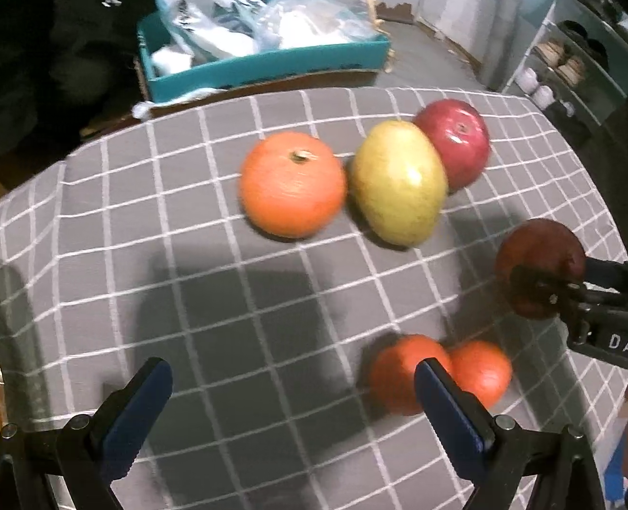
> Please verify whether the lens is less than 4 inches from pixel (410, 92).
no
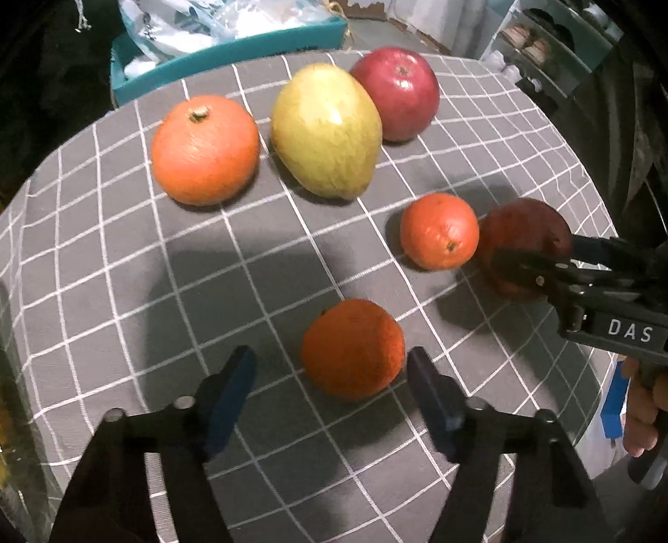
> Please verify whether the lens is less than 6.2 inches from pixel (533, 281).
yes
